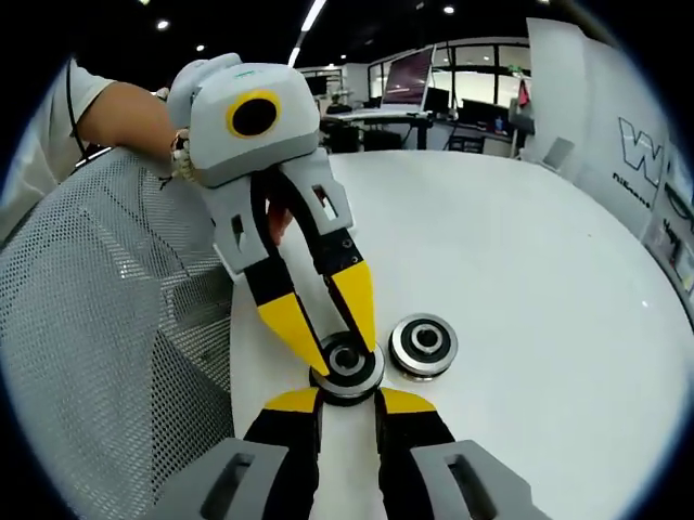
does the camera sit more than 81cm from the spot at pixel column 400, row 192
no

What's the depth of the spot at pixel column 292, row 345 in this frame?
approximately 10.8cm

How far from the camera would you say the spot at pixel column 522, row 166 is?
approximately 60.3cm

